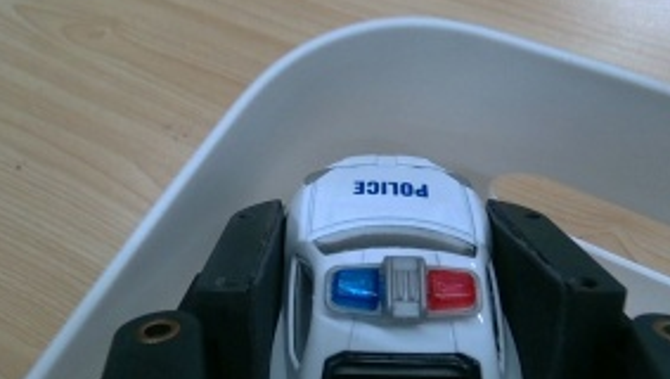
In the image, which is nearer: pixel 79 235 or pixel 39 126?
pixel 79 235

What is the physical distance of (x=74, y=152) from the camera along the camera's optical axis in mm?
270

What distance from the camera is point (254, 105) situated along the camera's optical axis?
0.315 ft

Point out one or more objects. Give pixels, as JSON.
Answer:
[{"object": "toy police car", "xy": [391, 320]}]

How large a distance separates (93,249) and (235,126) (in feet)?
0.604

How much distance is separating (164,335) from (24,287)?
0.213 meters

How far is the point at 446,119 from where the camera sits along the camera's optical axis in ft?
0.396

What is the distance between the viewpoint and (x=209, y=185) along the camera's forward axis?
0.310 feet

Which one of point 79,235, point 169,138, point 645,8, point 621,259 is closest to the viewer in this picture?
point 621,259

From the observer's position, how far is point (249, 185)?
0.291ft

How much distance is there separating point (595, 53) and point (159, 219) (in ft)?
0.890

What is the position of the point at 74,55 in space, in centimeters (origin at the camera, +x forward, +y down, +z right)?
(30.0, -7.7, -15.0)

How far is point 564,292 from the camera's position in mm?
70

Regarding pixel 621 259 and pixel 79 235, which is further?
pixel 79 235

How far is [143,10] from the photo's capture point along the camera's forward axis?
1.026 ft

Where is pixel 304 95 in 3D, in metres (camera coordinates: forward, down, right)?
(0.107, -0.019, -0.006)

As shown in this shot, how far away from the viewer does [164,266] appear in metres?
0.078

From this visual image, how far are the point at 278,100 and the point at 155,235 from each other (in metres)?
0.035
